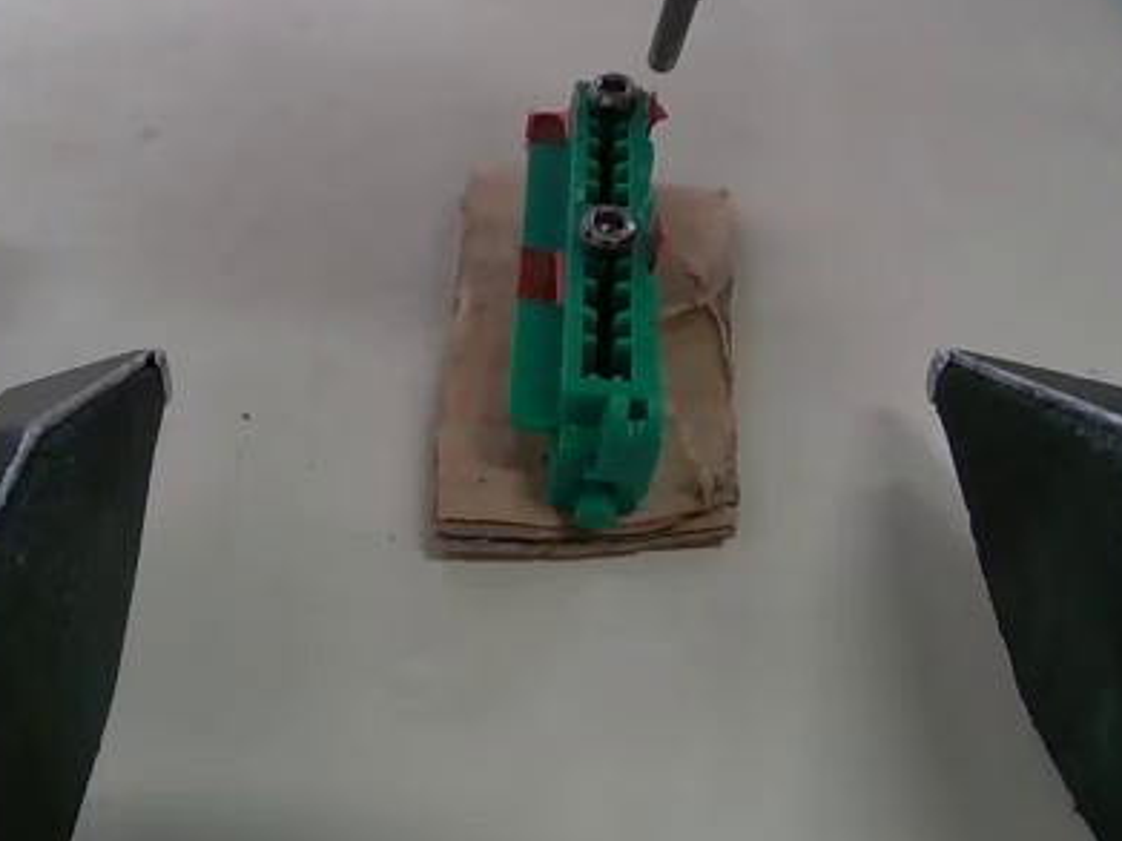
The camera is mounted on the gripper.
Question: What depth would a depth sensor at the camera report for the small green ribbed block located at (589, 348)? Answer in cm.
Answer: 9.9

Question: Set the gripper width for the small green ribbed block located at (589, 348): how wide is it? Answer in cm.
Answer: 1.3

